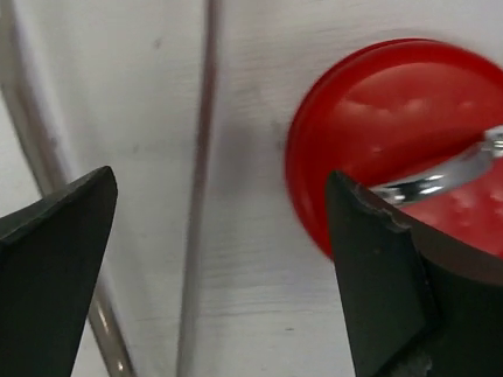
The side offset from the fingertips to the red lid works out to 7.8 cm to the right.
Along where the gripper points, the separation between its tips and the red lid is 2.9 cm.
